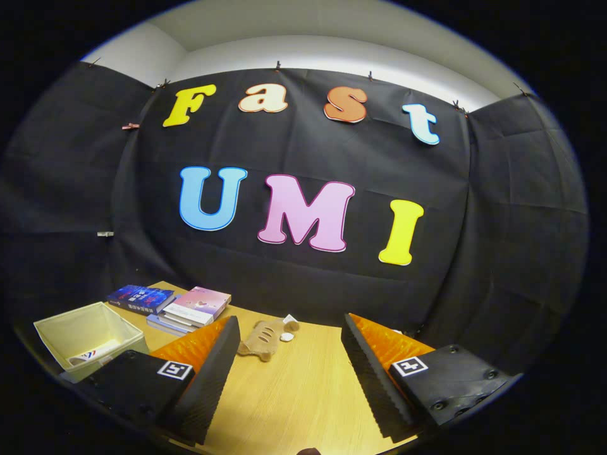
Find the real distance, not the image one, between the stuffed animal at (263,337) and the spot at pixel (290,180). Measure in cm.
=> around 65.8 cm
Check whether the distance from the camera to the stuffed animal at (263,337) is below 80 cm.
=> yes
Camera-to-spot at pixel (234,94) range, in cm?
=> around 82.0 cm
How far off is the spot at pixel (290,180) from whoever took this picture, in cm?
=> around 81.5 cm
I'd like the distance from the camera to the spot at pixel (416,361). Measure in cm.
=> around 6.2 cm
